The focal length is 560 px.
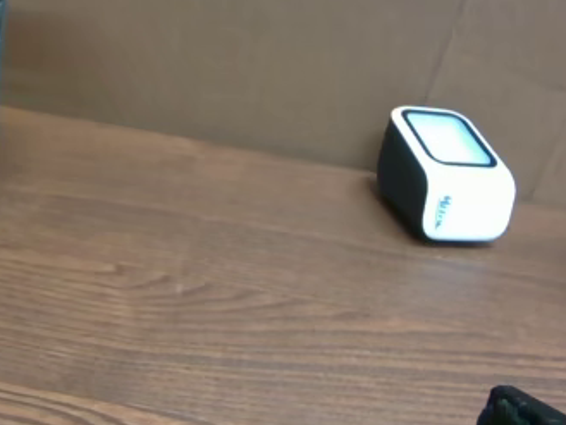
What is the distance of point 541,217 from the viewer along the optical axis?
0.624 metres

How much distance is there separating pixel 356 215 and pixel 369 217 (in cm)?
1.3

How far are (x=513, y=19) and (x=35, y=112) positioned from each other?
50.1 centimetres

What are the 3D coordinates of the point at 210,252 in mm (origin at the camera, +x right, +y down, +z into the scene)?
(-57, 31, 433)

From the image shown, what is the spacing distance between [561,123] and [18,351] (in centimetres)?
56.3

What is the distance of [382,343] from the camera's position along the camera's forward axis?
38.7cm

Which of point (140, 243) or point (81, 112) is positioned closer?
point (140, 243)

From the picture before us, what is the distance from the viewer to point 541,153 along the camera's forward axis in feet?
2.069

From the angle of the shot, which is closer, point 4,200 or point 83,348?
point 83,348

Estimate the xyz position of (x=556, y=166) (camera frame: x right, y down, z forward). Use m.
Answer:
(0.288, -0.049, 0.637)

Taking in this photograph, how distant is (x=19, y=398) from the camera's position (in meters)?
0.278

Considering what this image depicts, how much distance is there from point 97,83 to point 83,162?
129mm

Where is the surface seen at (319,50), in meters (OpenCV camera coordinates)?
(0.035, -0.166, 0.583)

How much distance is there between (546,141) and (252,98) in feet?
1.023

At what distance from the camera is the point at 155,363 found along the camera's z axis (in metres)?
0.321

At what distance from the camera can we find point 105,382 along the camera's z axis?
0.986ft

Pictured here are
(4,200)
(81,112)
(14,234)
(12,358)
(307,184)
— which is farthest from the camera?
(81,112)

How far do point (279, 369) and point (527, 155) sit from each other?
41.9 cm

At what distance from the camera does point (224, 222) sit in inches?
18.77

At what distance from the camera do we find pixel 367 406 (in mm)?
332

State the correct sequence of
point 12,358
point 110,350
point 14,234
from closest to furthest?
point 12,358 < point 110,350 < point 14,234

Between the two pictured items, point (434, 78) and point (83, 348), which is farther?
point (434, 78)

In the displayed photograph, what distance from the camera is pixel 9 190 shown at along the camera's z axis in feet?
1.463
